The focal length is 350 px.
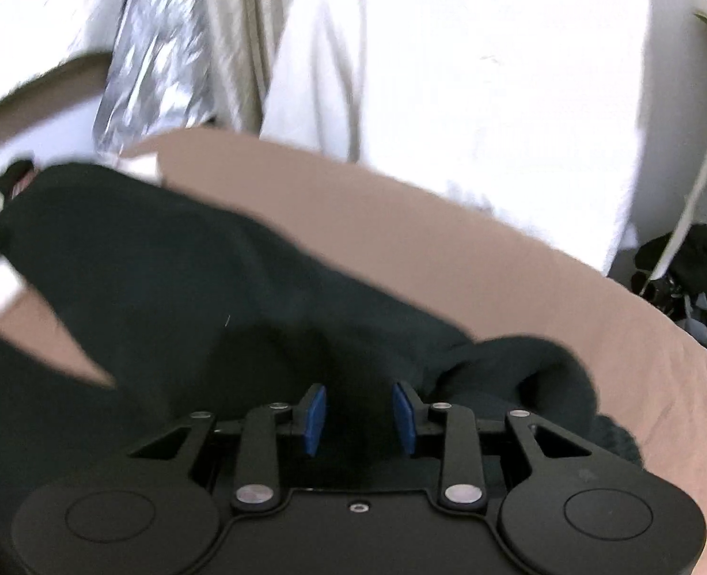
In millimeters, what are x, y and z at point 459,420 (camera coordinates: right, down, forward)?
(27, 34, 86)

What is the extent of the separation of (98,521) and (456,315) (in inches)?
11.40

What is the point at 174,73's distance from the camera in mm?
860

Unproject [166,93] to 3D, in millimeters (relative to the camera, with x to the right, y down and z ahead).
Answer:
(-564, -595, 865)

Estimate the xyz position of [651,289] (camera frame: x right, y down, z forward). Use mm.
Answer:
(661, -9, 594)

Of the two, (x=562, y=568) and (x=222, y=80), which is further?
(x=222, y=80)

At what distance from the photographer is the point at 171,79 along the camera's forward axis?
0.859 meters

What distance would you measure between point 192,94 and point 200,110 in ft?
0.211

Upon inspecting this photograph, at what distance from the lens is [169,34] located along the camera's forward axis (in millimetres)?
807

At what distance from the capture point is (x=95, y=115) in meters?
0.802

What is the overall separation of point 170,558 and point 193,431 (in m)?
0.046

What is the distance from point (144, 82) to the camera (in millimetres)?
825

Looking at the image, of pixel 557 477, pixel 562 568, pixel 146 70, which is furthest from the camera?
pixel 146 70

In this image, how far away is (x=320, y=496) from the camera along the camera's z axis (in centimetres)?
5.6

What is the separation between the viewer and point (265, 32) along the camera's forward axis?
0.953 m

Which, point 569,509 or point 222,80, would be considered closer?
point 569,509

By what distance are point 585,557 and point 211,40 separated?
1.292 m

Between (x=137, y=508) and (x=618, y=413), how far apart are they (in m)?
0.315

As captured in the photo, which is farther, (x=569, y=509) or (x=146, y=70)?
(x=146, y=70)

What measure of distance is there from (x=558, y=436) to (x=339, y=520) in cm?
5.8

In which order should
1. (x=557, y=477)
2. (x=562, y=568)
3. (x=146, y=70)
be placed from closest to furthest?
(x=562, y=568) < (x=557, y=477) < (x=146, y=70)

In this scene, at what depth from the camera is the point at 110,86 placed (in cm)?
79.3

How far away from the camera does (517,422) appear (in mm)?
81
